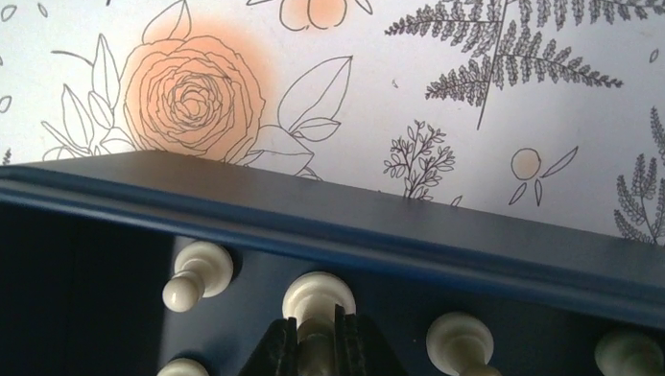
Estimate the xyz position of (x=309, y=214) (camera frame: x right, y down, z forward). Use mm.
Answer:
(-4, 4, 65)

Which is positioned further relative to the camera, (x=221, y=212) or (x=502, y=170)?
(x=502, y=170)

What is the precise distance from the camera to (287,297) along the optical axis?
0.111 m

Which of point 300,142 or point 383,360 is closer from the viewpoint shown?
point 383,360

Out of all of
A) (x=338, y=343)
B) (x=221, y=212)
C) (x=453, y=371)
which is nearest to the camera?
(x=221, y=212)

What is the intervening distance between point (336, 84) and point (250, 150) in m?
0.029

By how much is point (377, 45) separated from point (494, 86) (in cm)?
3.2

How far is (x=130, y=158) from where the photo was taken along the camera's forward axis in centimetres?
9.5

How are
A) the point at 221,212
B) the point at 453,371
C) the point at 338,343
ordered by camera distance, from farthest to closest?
1. the point at 453,371
2. the point at 338,343
3. the point at 221,212

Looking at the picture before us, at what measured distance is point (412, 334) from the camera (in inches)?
4.62

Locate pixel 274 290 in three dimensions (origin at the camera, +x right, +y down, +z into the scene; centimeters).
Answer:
(-1.6, 2.9, 11.6)

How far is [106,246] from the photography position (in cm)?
11.4

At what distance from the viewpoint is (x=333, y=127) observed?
111 mm

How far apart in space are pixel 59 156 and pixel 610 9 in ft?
0.499

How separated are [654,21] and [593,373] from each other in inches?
3.75

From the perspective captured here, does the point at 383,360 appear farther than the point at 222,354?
No

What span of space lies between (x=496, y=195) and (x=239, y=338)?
83mm

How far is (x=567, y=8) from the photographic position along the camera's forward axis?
0.107m

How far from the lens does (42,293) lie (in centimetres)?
10.2

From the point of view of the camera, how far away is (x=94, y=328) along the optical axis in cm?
11.8

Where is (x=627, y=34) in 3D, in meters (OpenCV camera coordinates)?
(0.075, -0.039, 0.107)

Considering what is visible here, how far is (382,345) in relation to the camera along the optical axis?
2.99 inches

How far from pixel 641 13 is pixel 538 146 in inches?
1.58
